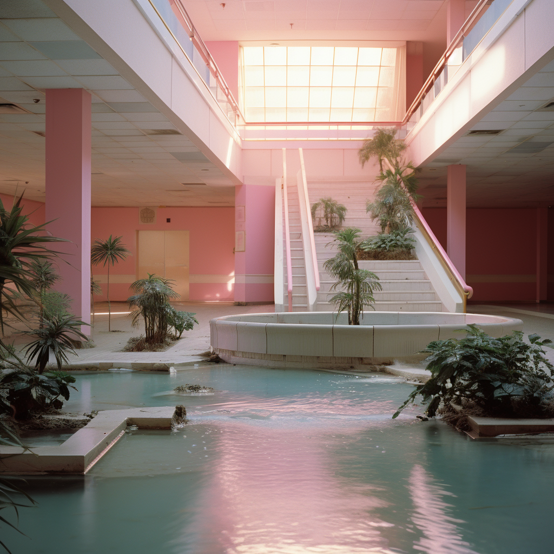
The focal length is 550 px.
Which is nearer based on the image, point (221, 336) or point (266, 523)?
point (266, 523)

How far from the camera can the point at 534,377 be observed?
412 cm

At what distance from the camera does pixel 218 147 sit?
12703mm

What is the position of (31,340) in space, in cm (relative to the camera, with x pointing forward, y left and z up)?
(915, 408, -105)

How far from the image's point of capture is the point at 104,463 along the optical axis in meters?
3.38

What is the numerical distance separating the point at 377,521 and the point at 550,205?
2111 cm

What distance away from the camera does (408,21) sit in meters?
16.9

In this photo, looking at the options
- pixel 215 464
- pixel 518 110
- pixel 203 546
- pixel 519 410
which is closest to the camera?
pixel 203 546

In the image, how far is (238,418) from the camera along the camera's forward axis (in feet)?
14.8

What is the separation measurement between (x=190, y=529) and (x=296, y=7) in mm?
16226

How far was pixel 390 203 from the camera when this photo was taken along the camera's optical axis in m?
13.7

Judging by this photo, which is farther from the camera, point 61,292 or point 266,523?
point 61,292

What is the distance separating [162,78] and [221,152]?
4.87 meters

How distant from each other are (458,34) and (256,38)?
29.4 feet

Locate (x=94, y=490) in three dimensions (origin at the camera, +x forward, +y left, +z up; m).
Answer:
(2.96, 0.98, -1.15)

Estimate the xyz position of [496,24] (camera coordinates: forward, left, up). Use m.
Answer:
(8.48, -3.39, 3.90)

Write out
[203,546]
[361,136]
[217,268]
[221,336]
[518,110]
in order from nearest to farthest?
1. [203,546]
2. [221,336]
3. [518,110]
4. [361,136]
5. [217,268]

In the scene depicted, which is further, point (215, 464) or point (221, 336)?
point (221, 336)

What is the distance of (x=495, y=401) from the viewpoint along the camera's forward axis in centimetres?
411

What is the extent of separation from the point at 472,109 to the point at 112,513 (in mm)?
9010

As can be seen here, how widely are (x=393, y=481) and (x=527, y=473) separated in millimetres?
803

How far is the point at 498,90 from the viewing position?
324 inches

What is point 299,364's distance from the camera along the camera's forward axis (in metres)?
6.84
